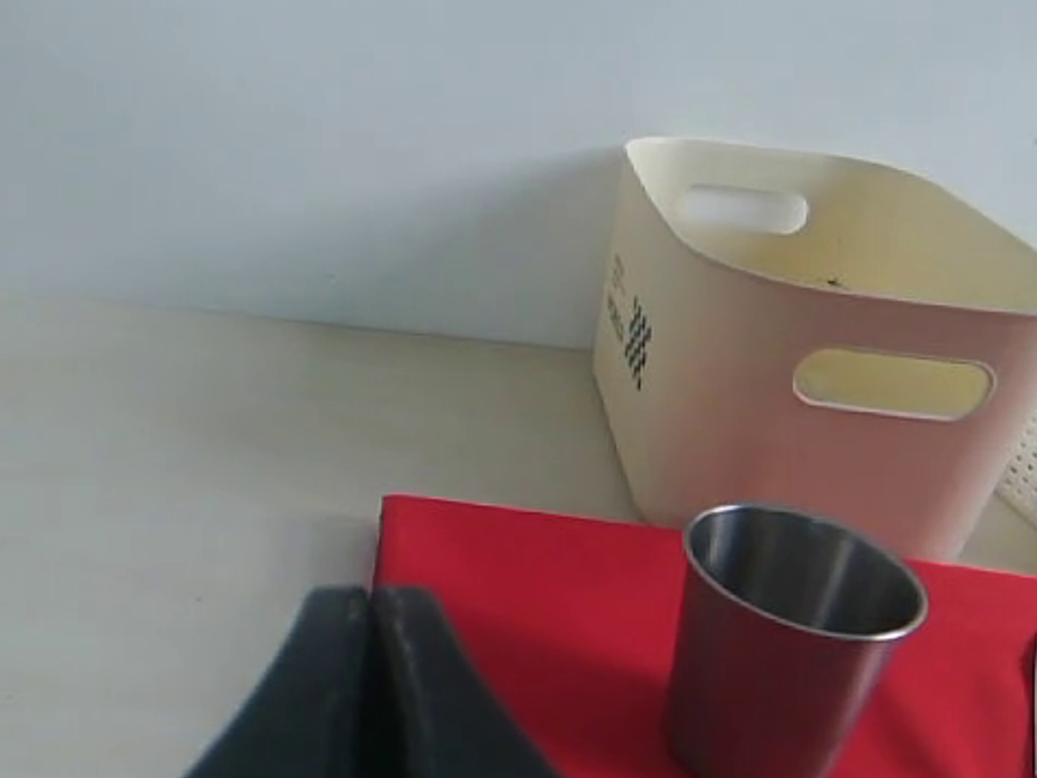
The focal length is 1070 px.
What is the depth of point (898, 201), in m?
0.63
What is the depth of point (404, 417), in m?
0.60
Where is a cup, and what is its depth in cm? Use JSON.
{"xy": [813, 639], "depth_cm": 32.5}
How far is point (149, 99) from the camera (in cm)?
64.6
